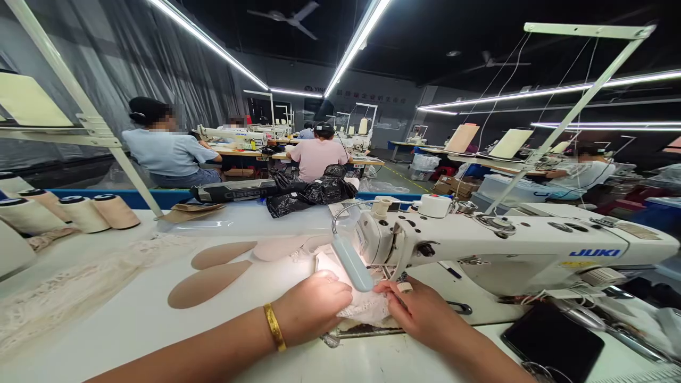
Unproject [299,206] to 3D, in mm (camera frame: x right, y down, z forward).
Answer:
(-129, 63, 529)

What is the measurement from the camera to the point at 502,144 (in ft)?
1.629

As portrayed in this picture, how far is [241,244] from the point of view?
394 millimetres

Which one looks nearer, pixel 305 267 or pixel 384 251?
pixel 384 251

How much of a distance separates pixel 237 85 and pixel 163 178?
16.955ft

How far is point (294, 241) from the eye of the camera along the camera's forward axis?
416mm

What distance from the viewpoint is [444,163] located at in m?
3.235

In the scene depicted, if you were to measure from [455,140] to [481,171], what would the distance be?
2.614m

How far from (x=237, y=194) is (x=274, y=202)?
0.130m

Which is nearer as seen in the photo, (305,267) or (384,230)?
(384,230)

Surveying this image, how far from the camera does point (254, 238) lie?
0.414m

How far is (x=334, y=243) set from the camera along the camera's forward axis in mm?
220

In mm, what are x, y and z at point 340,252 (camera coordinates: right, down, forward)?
(1, 104, 212)

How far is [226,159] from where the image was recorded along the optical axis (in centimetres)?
152.7

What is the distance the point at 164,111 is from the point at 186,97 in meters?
3.009

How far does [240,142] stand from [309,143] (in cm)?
75.4

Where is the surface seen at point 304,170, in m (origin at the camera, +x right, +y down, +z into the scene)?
(-0.267, -0.215, 1.248)

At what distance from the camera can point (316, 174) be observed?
1.251 meters

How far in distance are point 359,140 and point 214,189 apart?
1.404m

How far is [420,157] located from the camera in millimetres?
3097
